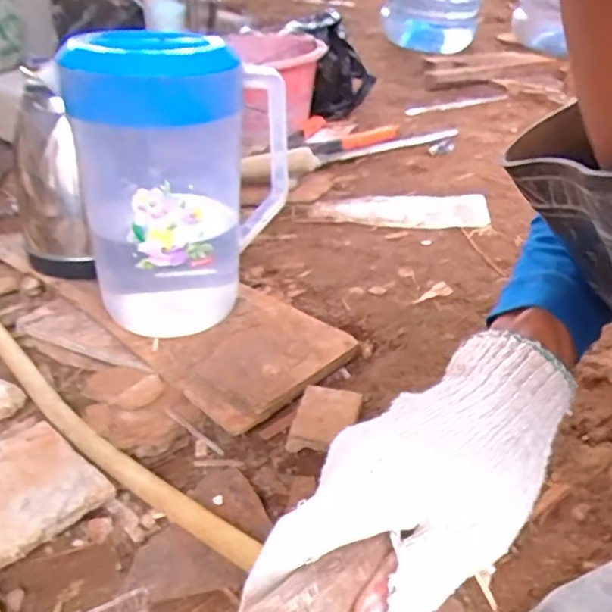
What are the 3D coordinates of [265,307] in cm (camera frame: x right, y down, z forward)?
(-4.4, 0.2, 64.8)

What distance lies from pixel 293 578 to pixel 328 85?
1120mm

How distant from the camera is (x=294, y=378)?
0.539 m

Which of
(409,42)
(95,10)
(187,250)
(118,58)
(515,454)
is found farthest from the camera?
(409,42)

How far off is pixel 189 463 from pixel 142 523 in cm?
6.5

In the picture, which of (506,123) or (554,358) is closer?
(554,358)

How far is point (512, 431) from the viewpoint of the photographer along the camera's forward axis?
0.870 ft

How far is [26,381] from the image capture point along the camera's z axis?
0.548m

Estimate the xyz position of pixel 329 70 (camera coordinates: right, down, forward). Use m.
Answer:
(0.046, -0.470, 1.186)

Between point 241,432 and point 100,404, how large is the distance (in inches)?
5.42

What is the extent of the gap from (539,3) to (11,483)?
5.550ft

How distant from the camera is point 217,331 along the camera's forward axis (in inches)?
23.78

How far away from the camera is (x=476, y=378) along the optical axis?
29.0 cm

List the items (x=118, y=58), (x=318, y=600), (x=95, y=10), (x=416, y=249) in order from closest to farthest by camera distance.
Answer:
(x=318, y=600), (x=118, y=58), (x=416, y=249), (x=95, y=10)

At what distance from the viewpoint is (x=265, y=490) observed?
46.2 centimetres

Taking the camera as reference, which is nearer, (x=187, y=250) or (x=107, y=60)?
(x=107, y=60)

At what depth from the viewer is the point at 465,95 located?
1.211 m

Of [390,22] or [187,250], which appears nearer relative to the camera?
[187,250]

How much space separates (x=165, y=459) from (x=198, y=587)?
0.394ft

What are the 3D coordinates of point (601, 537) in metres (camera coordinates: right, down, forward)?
(0.207, 0.162, 0.415)

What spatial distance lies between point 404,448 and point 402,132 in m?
0.915

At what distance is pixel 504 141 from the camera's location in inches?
39.95

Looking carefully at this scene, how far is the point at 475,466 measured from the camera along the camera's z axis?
0.256 meters
